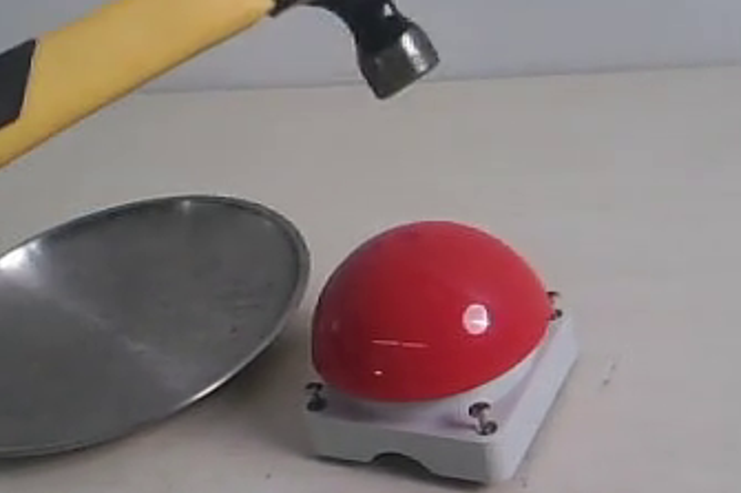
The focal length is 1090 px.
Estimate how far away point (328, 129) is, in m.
0.68
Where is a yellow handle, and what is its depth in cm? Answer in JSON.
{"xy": [89, 63], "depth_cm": 30.0}
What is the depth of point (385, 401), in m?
0.39
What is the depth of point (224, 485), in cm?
43.0
